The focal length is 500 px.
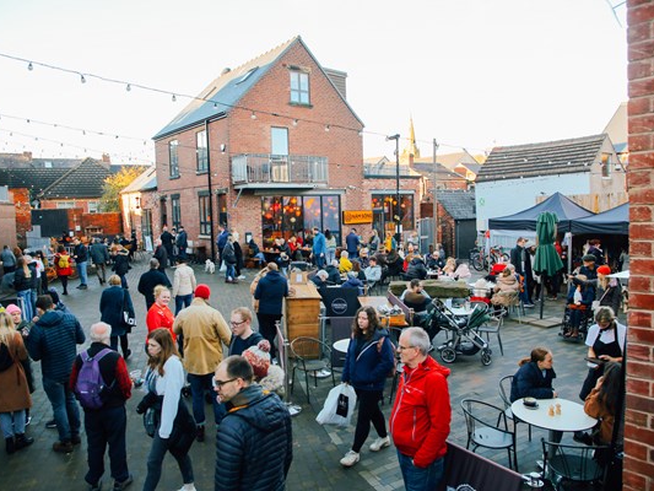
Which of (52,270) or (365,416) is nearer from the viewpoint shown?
(365,416)

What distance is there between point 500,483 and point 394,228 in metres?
20.6

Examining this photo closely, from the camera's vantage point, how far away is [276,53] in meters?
23.6

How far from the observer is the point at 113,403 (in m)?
4.57

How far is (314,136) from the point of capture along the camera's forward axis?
933 inches

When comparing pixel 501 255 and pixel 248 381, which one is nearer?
pixel 248 381

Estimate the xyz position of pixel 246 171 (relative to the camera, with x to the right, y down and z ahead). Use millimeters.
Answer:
(-3395, -3110, 20645)

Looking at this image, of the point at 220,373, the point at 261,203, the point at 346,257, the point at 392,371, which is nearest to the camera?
the point at 220,373

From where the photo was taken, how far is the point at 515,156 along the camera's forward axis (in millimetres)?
24557

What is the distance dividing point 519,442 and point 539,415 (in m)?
1.04

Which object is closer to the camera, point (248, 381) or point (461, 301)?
point (248, 381)

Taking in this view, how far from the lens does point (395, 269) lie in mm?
15537

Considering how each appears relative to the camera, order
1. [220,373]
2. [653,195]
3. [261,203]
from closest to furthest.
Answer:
[653,195]
[220,373]
[261,203]

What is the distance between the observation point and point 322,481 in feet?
16.2

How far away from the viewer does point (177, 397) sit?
432cm

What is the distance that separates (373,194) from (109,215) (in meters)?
19.9

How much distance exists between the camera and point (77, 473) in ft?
16.9

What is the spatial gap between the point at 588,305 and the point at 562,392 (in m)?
3.30

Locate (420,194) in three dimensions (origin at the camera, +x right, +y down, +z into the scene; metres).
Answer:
(5.28, -2.89, 28.27)

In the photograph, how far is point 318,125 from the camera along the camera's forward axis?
23.8 metres

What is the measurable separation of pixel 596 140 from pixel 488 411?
19525mm

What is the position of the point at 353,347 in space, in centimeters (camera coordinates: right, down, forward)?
(28, 107, 519)

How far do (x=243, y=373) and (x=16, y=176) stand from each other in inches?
1870
